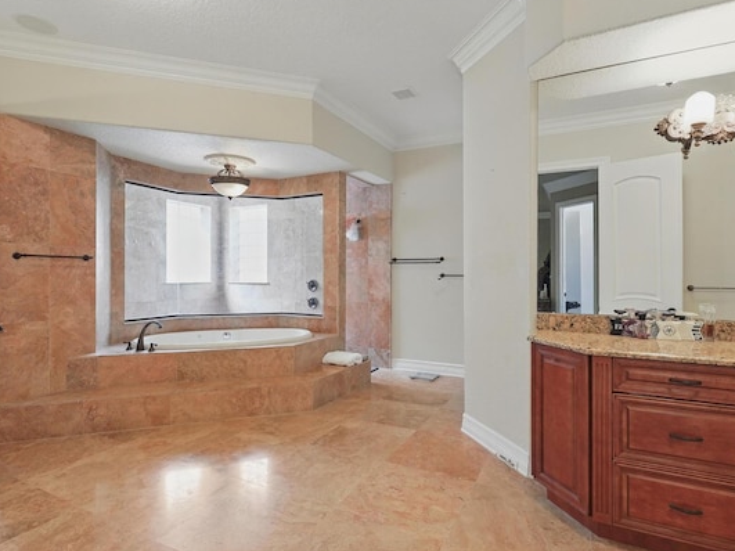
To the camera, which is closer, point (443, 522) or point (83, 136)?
point (443, 522)

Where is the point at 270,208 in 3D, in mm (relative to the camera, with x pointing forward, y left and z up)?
(5114, 1211, 842)

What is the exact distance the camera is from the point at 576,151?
2.42 m

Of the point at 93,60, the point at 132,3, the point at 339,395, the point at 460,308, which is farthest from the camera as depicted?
the point at 460,308

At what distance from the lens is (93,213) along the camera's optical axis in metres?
3.46

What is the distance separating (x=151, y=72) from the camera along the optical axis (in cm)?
319

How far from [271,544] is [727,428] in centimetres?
194

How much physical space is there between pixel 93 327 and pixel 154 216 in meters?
1.51

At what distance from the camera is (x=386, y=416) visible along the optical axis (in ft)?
11.2

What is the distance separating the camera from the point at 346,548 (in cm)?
176

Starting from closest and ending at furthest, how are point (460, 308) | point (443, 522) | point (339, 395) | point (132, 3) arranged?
point (443, 522), point (132, 3), point (339, 395), point (460, 308)

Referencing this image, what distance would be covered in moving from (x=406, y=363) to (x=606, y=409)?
3.34m

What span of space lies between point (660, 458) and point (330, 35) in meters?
3.08

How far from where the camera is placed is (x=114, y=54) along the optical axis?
3.05m

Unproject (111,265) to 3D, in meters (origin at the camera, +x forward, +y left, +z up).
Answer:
(4.03, 2.51, 0.10)

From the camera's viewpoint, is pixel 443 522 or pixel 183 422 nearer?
pixel 443 522

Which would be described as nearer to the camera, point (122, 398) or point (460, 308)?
point (122, 398)

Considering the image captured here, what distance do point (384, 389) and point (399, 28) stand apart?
3215mm

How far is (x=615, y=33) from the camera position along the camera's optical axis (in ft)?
6.23

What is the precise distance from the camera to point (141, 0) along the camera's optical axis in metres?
2.47

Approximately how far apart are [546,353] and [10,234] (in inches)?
145

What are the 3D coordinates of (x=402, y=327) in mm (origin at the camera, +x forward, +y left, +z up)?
(5115, -437, -651)

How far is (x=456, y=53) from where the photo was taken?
3.03 m
